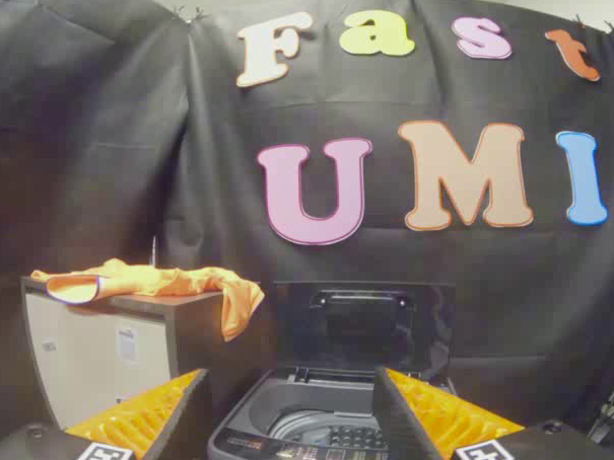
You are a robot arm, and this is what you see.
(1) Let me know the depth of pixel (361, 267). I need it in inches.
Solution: about 31.7 inches
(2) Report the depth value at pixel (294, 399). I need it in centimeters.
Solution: about 56.3 centimeters
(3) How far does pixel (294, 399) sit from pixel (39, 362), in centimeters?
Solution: about 49.2 centimeters
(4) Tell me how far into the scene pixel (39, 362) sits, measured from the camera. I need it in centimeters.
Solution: about 39.2 centimeters
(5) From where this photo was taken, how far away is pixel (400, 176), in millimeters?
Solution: about 769 millimeters
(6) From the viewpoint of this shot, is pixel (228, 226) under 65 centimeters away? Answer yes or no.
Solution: no
